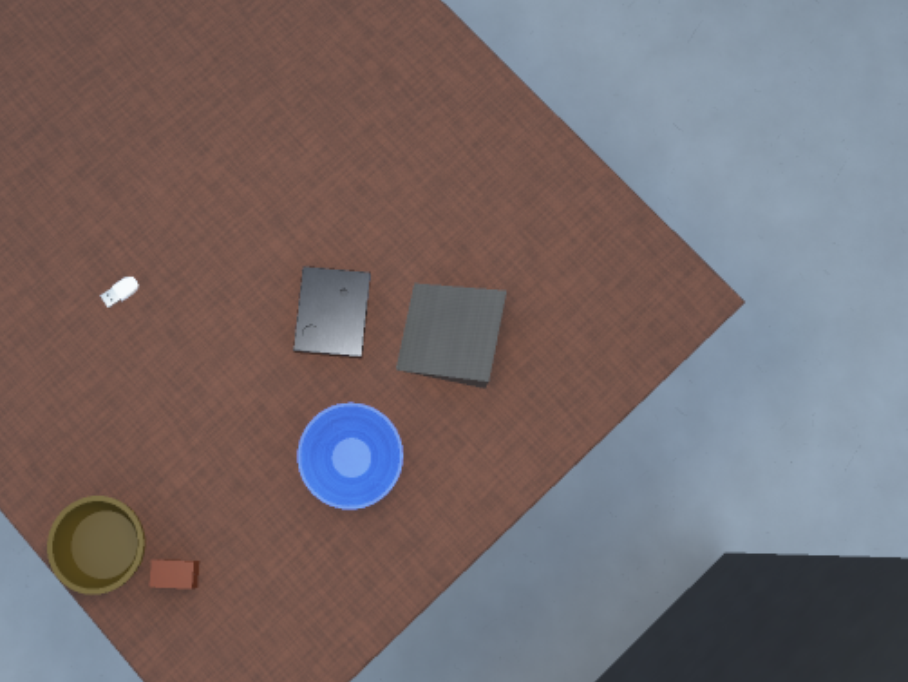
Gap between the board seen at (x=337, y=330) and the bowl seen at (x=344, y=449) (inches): 1.6
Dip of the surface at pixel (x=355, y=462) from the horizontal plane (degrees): 0
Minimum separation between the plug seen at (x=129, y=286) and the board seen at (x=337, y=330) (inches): 5.2
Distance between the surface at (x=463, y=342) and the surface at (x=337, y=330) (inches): 4.1
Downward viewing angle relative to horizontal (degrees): 81
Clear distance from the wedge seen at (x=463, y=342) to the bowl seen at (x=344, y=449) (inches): 1.8
